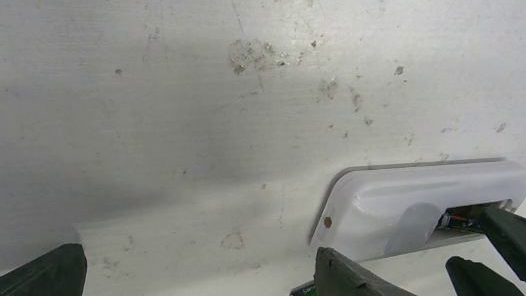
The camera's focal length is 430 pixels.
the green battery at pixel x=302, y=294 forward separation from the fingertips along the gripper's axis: 0.028 m
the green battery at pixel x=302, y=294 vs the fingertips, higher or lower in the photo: lower
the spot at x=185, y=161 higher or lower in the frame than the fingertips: higher
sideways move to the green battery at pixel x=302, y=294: 0.052 m to the right
